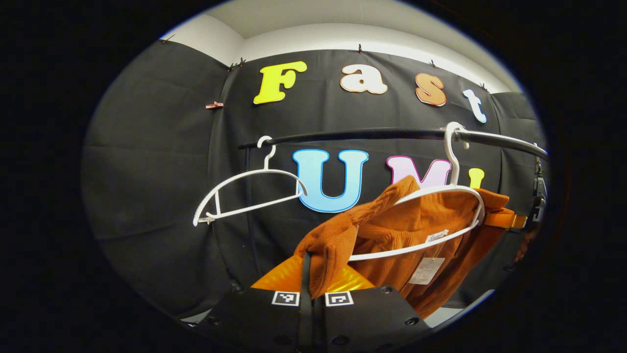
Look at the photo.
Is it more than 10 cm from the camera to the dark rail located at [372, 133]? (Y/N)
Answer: Y
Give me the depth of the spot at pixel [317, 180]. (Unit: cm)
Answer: 67.3
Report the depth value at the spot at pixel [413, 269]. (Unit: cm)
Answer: 16.4
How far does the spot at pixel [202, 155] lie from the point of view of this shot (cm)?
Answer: 69.1
